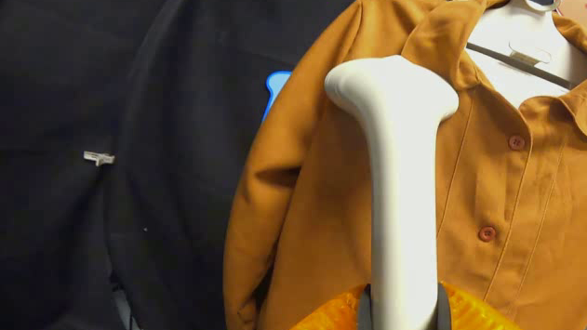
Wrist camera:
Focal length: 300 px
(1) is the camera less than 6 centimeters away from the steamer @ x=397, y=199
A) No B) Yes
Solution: A)
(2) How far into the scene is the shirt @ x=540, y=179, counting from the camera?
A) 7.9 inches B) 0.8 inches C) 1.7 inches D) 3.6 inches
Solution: A)
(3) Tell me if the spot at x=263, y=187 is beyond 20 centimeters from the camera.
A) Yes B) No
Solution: A)
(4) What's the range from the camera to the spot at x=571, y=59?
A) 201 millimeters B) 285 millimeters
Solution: A)
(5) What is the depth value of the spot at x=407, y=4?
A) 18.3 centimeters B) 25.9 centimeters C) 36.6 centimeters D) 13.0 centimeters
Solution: B)
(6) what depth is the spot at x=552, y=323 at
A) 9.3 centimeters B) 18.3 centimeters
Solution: B)
